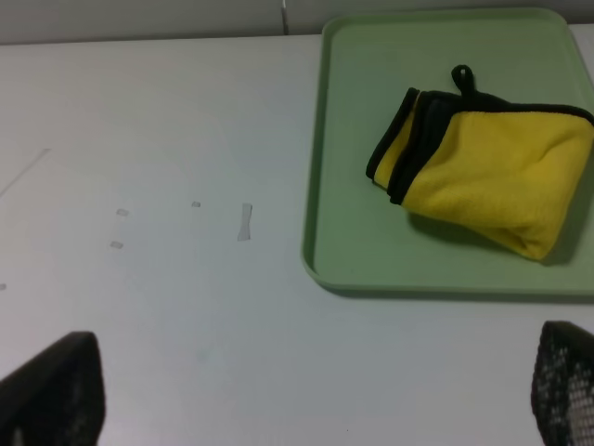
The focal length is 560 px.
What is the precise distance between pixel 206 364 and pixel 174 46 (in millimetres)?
376

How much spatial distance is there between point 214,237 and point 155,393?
0.427 ft

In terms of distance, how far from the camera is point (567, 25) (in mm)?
583

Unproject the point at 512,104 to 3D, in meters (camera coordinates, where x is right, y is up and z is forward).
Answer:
(0.180, 0.101, 0.481)

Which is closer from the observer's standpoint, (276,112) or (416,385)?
(416,385)

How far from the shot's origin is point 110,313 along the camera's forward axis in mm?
418

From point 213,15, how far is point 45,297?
1.106 ft

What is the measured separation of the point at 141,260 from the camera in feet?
1.460

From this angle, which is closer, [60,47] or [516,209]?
[516,209]

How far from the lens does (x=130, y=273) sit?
43.8 cm

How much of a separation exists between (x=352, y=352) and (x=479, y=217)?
0.131 m

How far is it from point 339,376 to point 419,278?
9.6 cm

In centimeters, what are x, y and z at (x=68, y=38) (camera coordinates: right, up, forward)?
(-25.3, 20.3, 62.6)

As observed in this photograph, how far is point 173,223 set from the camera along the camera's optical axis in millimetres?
466

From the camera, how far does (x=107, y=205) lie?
48.3 cm

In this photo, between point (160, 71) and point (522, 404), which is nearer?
point (522, 404)

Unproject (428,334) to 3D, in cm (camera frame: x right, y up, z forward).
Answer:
(8.8, -7.5, 38.9)

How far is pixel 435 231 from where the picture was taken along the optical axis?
440mm

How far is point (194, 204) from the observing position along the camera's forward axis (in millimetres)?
476

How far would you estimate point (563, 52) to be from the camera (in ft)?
1.843

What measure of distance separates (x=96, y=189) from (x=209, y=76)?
17.0 cm
